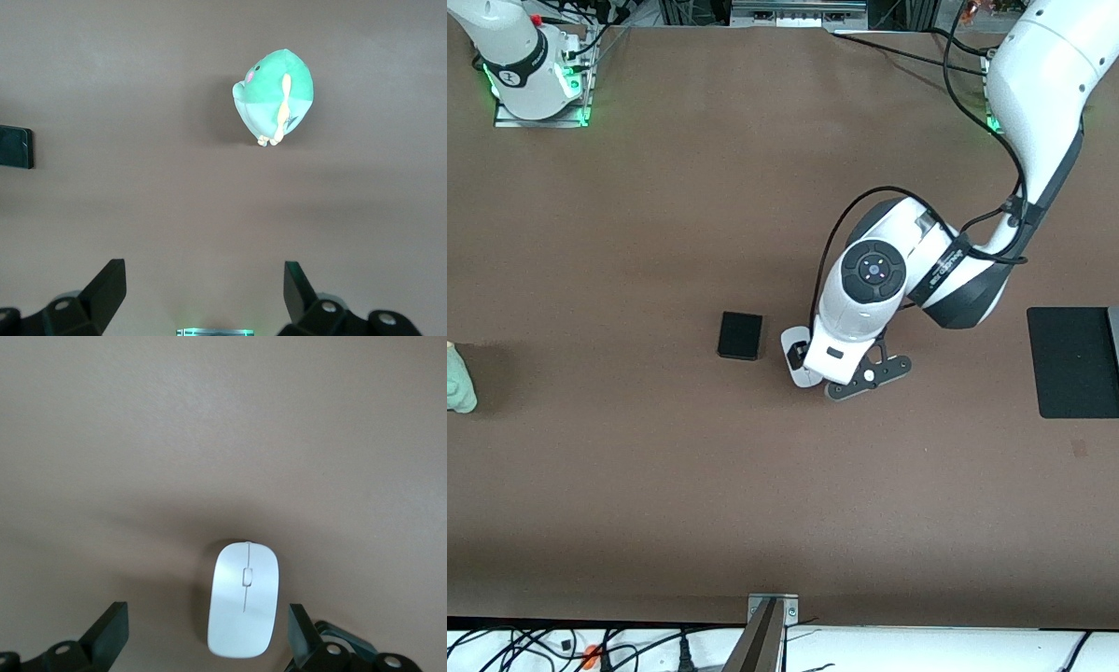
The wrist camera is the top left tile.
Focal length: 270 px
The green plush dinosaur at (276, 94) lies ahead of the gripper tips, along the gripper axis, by 23 cm.
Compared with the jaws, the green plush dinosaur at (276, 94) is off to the right.
